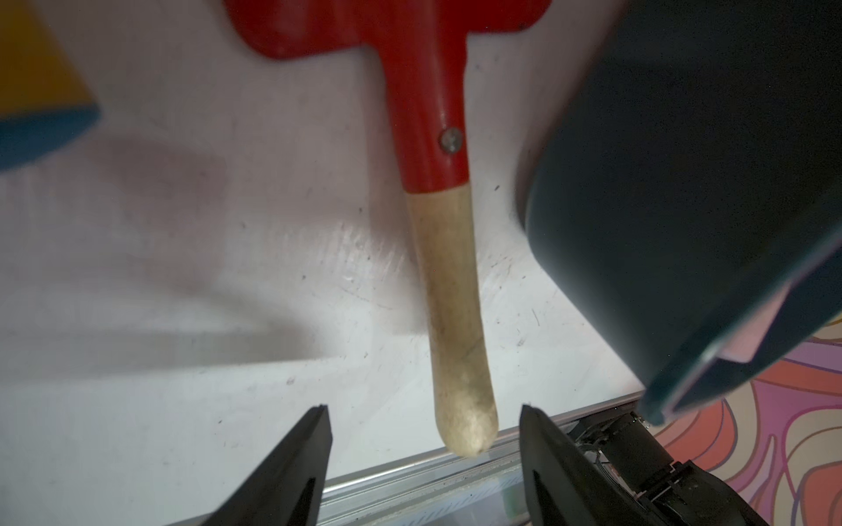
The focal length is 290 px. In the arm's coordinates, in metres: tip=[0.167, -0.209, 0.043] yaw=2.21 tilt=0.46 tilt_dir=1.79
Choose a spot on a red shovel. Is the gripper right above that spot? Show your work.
Red shovel: pixel (416, 31)
Where the gripper would land: (387, 341)
Offset right in the picture ≈ 0.010 m
Offset up in the picture ≈ 0.096 m
Picture right, in the arm's axes = (cos(yaw), sin(yaw)) = (cos(2.21), sin(2.21)) = (-0.597, 0.803)
Picture up, in the arm's axes = (-sin(yaw), cos(yaw)) = (-0.803, -0.597)
Move = offset right × picture right + offset up × picture up = 0.010 × (-0.597, 0.803) + 0.096 × (-0.803, -0.597) = (-0.083, -0.049) m
New position = tip + move = (0.167, -0.209) + (-0.083, -0.049) = (0.084, -0.258) m
Distance to move = √((-0.083)² + (-0.049)²) = 0.096 m
Lined up (within 0.02 m)? 0.096 ≥ 0.02, so no
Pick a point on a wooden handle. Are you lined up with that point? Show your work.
Wooden handle: pixel (440, 211)
Where the gripper would land: (387, 341)
Offset right in the picture ≈ 0.011 m
Offset up in the picture ≈ 0.064 m
Picture right, in the arm's axes = (cos(yaw), sin(yaw)) = (cos(2.21), sin(2.21)) = (-0.597, 0.803)
Picture up, in the arm's axes = (-sin(yaw), cos(yaw)) = (-0.803, -0.597)
Move = offset right × picture right + offset up × picture up = 0.011 × (-0.597, 0.803) + 0.064 × (-0.803, -0.597) = (-0.058, -0.029) m
New position = tip + move = (0.167, -0.209) + (-0.058, -0.029) = (0.109, -0.238) m
Distance to move = √((-0.058)² + (-0.029)²) = 0.065 m
Lined up (within 0.02 m)? 0.065 ≥ 0.02, so no
